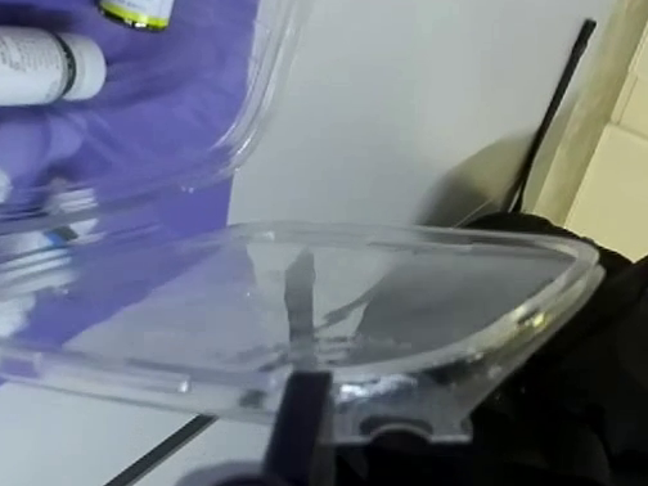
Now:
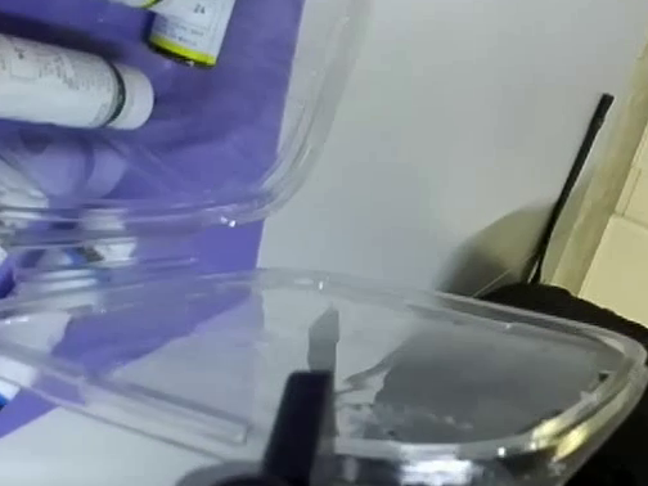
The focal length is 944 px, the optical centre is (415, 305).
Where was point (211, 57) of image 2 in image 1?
[163, 19]
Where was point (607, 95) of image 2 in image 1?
[589, 21]
